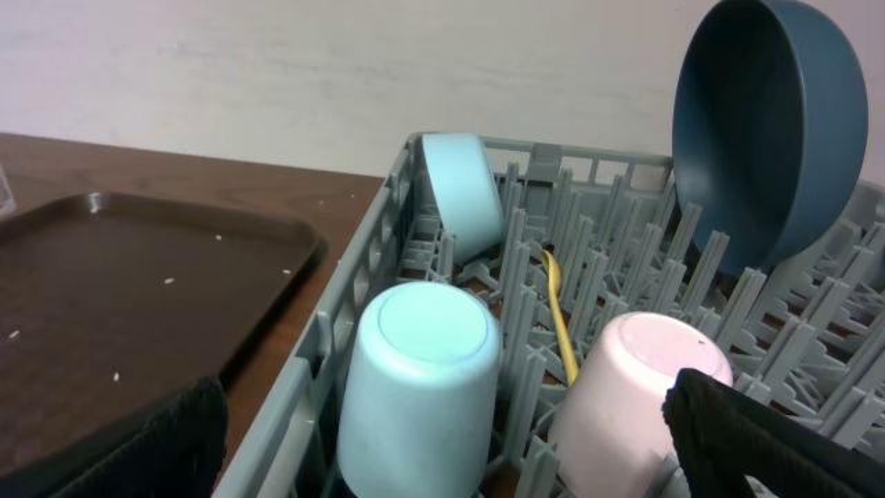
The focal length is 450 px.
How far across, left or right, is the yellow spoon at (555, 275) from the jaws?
Right 9.7 centimeters
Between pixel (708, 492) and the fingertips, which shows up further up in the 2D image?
The fingertips
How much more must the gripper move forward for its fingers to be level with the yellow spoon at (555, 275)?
26.6 centimeters
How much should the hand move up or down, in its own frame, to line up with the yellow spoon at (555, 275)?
Down 11.0 centimeters
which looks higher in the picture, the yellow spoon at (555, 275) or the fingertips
The yellow spoon at (555, 275)
